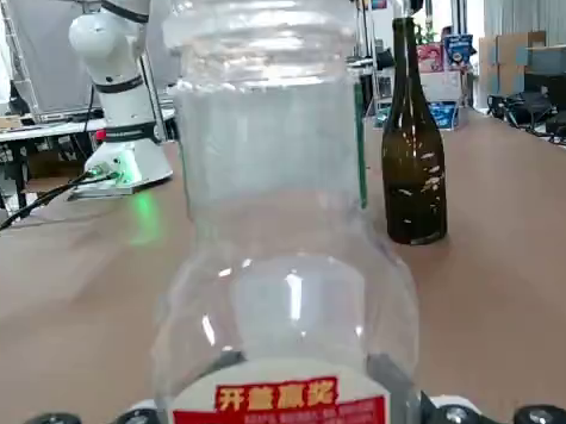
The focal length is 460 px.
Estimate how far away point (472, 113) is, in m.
1.586
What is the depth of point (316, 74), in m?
0.109
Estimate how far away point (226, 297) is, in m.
0.107
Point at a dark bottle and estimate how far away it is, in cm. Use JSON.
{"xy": [412, 144], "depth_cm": 60.1}
